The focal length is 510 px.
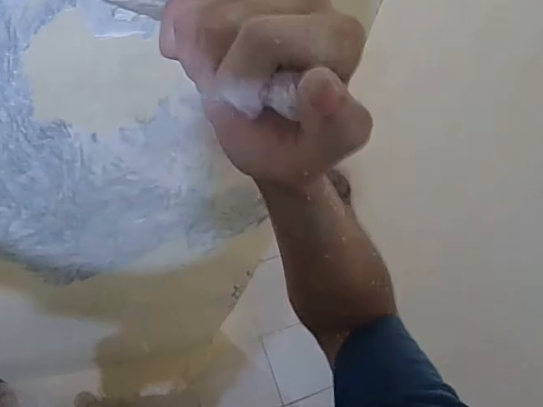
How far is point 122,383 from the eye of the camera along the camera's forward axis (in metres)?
1.82

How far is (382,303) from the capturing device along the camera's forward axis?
1.258 feet

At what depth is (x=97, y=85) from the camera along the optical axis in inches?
15.88

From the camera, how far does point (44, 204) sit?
55.5 centimetres

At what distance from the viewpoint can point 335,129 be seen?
0.18m

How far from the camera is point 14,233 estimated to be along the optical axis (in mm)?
594

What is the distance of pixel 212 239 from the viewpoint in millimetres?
856

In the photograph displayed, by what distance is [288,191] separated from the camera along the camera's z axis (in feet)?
0.96
